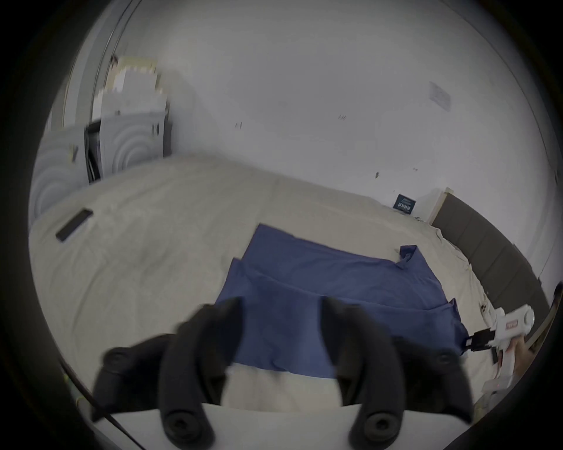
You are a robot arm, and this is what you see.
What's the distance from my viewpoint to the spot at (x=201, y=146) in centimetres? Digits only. 107.5
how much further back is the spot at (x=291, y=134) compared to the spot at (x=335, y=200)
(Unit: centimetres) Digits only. 15.2
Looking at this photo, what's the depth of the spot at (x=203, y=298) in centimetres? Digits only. 24.4
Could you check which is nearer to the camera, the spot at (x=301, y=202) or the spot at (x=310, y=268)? spot at (x=310, y=268)
